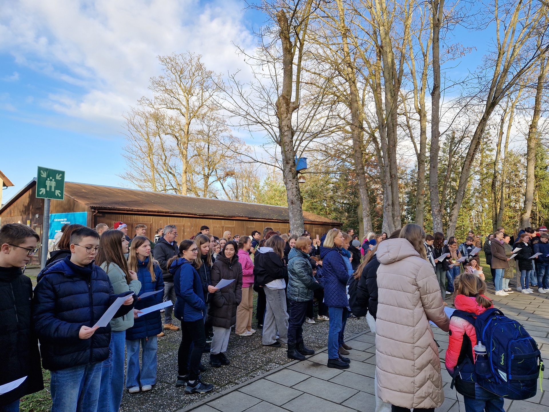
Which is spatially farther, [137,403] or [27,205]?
[27,205]

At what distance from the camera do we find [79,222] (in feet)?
54.7

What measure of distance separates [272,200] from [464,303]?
4142cm

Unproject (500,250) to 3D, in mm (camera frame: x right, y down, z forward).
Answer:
(6801, 1348, 11000)

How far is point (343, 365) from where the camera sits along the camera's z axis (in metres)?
5.18

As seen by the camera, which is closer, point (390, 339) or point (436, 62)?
point (390, 339)

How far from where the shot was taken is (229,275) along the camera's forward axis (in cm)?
545

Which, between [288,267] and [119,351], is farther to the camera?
[288,267]

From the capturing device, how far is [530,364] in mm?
2676

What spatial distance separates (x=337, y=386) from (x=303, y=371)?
627 mm

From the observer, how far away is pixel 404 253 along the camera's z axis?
10.4ft

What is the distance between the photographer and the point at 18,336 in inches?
94.7

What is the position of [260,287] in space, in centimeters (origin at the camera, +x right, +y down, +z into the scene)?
(-26, 153, 687)

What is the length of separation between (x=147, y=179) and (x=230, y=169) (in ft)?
25.8

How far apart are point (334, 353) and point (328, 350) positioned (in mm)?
95

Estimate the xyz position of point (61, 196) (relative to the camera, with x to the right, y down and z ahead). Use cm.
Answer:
(-378, -17, 647)

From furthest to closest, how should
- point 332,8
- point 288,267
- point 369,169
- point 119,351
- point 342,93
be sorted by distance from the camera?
point 369,169 > point 342,93 > point 332,8 > point 288,267 > point 119,351

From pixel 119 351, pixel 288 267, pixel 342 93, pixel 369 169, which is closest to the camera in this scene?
pixel 119 351

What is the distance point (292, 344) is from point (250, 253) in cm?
262

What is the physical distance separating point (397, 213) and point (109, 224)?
12.7m

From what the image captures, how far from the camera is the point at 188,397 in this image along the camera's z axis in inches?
168

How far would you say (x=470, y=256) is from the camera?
1015 centimetres

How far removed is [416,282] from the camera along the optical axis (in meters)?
3.09
